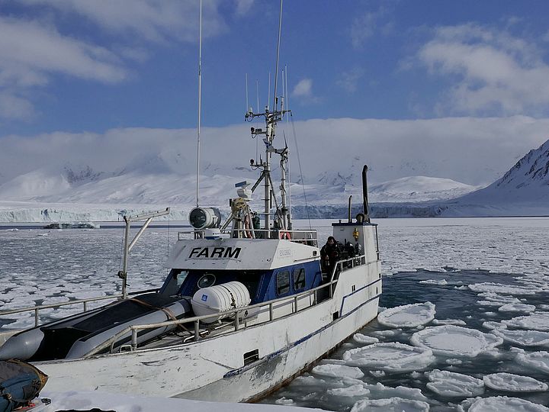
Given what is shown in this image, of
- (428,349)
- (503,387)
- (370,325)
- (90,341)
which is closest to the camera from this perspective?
(90,341)

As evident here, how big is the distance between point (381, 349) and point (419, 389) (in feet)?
7.82

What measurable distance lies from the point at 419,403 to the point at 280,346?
250cm

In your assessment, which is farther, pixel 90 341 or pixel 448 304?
pixel 448 304

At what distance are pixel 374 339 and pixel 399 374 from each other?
2.59 metres

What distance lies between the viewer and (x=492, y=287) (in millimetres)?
17403

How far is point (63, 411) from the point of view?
15.6 ft

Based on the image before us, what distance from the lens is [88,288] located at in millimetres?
17646

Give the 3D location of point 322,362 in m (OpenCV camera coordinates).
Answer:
(1.01, 3.32, 9.71)

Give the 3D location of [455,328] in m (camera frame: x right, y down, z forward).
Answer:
(4.68, 3.16, 11.70)

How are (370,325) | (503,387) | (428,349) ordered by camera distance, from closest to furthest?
(503,387) < (428,349) < (370,325)

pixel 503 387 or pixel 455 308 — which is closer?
pixel 503 387

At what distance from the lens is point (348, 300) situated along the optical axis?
11.1 meters

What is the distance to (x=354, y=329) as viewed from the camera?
38.1 ft

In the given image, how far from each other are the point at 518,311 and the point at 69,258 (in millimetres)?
24737

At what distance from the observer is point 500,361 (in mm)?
9295

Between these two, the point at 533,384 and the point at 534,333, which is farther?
the point at 534,333

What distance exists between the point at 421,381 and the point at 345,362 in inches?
69.5

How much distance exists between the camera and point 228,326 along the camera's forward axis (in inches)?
311

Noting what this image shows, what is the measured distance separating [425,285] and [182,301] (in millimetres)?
12719

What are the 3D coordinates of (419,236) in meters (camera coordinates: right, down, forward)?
(14.77, 3.15, 46.17)

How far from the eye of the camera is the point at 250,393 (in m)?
7.54

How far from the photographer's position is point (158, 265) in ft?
82.0
